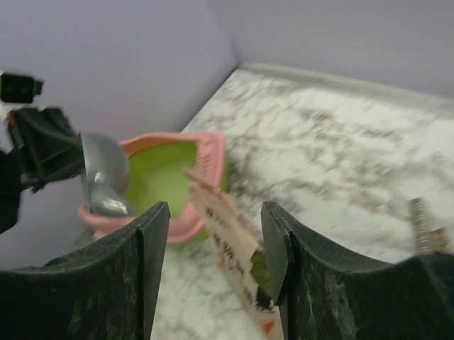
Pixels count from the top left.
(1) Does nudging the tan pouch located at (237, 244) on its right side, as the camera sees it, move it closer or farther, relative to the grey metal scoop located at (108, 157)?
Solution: closer
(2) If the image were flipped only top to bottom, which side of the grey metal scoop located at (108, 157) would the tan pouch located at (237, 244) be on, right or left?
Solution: right
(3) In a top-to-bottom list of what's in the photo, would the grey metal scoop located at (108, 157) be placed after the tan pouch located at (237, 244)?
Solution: no
